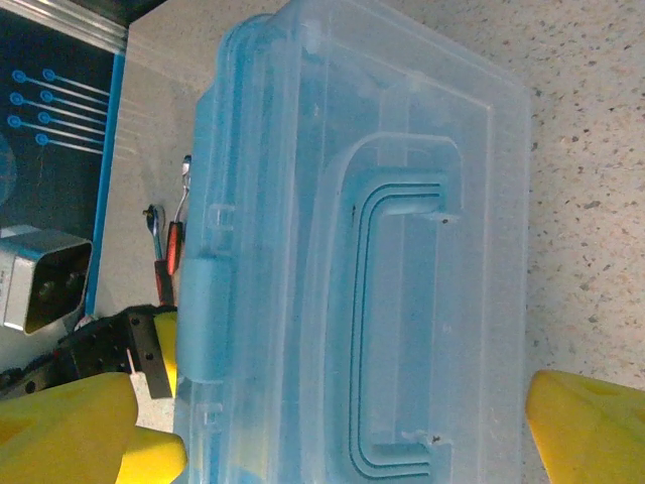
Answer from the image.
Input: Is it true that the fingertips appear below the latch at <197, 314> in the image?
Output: yes
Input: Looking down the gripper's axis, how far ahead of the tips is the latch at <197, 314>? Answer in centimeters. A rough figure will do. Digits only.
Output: 5
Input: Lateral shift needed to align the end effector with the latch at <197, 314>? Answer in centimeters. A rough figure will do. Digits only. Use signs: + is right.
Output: -5
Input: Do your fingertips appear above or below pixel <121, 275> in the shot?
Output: below
